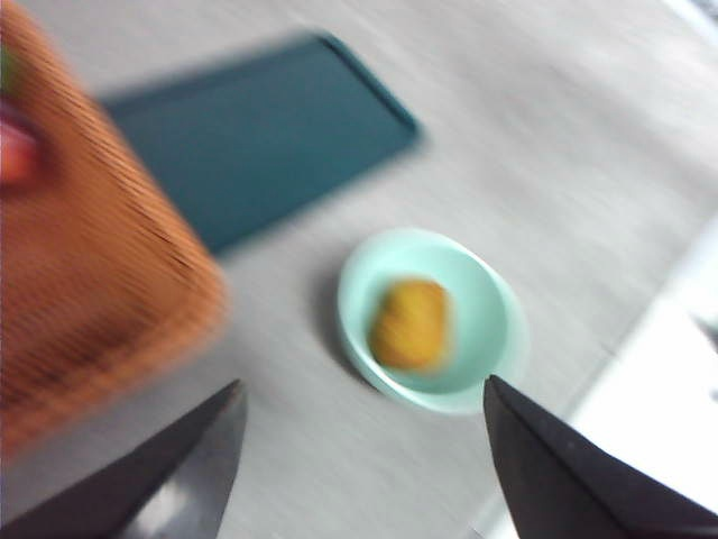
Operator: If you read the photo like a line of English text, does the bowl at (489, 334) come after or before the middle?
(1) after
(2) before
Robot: 1
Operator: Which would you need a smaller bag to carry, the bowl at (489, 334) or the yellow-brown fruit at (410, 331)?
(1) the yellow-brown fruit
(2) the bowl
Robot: 1
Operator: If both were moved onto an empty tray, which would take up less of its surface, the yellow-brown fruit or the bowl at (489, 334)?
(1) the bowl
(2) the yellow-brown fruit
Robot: 2
